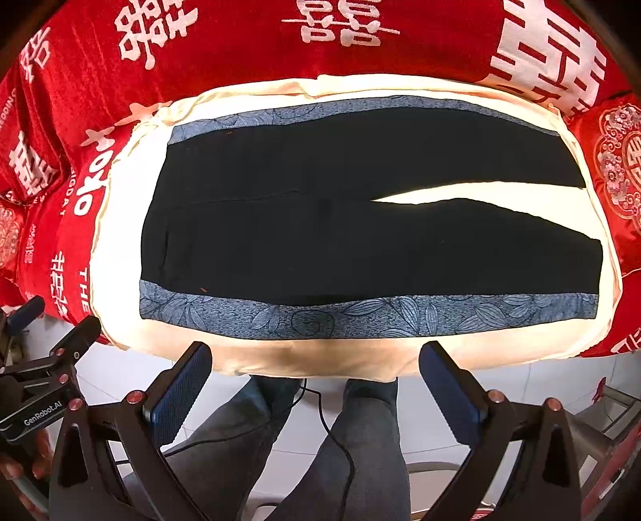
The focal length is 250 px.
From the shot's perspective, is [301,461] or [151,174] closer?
[151,174]

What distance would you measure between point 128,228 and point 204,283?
0.224 m

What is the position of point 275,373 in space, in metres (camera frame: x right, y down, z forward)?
(-0.063, 0.157, 0.366)

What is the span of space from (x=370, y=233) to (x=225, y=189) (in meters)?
0.212

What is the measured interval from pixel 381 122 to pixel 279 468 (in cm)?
125.5

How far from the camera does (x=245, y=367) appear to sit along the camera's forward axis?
1.196 feet

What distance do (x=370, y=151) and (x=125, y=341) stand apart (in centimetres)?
57.3

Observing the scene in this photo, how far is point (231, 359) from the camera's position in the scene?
35.4 cm

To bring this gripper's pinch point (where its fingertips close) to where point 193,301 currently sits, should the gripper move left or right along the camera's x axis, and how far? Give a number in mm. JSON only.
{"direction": "left", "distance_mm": 169}

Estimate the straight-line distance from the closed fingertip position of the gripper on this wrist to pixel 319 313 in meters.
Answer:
0.157

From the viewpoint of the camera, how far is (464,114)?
0.292 meters

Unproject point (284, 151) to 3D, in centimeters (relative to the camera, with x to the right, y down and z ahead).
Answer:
(-4.6, -18.1, 33.3)

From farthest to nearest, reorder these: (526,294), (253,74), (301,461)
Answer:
(301,461), (253,74), (526,294)

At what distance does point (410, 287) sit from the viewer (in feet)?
0.910

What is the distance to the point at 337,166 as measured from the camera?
1.035 feet

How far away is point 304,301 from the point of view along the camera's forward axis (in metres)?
0.288

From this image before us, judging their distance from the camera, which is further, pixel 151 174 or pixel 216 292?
pixel 151 174

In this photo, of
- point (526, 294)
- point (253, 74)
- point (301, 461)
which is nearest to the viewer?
point (526, 294)

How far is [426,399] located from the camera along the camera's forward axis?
781 millimetres

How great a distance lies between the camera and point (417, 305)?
27.8cm

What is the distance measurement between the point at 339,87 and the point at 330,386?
0.906 meters

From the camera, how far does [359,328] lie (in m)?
0.289

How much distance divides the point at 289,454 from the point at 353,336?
0.908 metres

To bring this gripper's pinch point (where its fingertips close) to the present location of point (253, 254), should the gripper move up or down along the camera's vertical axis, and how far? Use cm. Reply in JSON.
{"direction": "up", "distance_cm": 6.1}

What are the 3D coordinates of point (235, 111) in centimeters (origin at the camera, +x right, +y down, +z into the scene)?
(-14.8, -30.0, 37.1)

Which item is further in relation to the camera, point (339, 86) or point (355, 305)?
point (339, 86)

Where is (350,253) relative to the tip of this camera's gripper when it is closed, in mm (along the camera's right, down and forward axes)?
(41, -60, 159)
